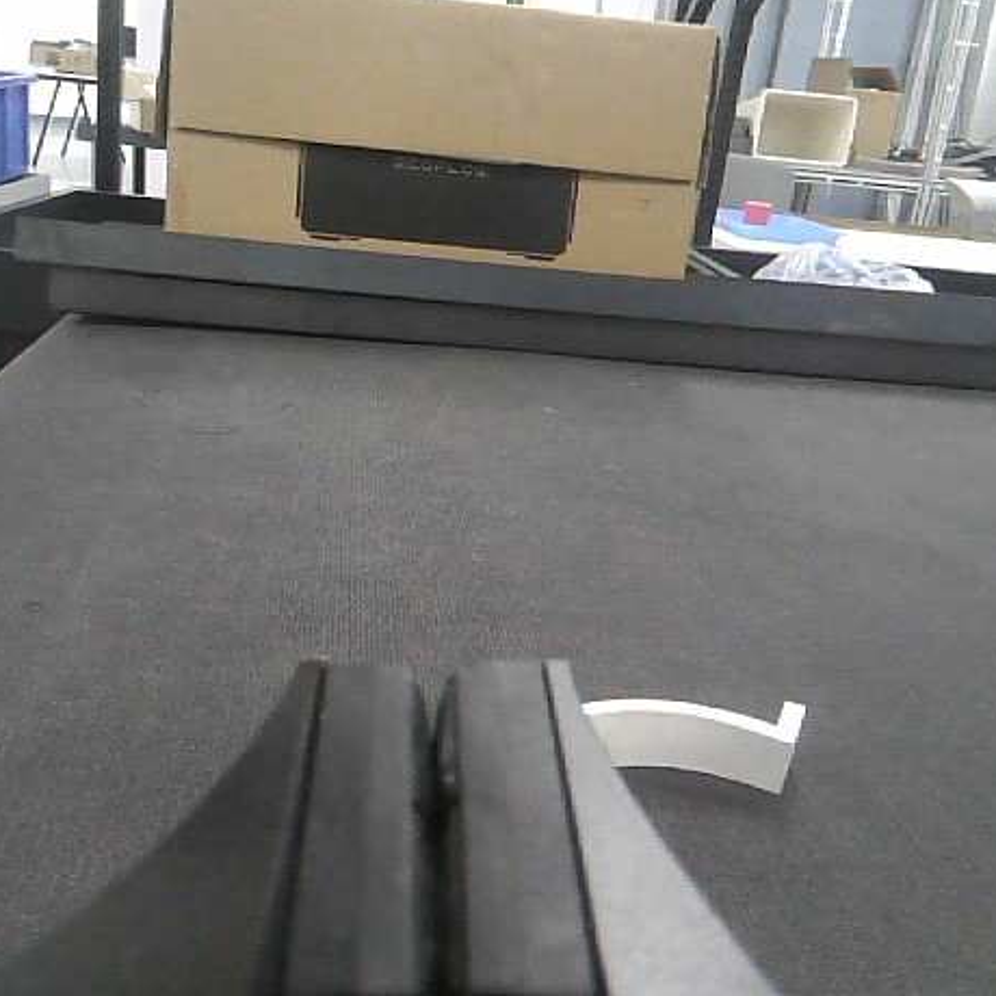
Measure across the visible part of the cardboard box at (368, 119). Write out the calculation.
True span ≈ 46.4 cm
Opposite edges: (167, 99), (701, 154)
Apparent span = √((701 − 167)² + (154 − 99)²) = 537 px
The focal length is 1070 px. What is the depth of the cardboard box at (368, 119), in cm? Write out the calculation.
Depth = focal length × true span ÷ apparent span = 1070 × 46.4 ÷ 537 = 92.5 cm
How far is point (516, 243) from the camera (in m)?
0.937
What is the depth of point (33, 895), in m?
0.305
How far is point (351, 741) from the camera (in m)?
0.093
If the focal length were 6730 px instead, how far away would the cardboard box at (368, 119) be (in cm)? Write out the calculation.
Depth = focal length × true span ÷ apparent span = 6730 × 46.4 ÷ 537 = 581.5 cm
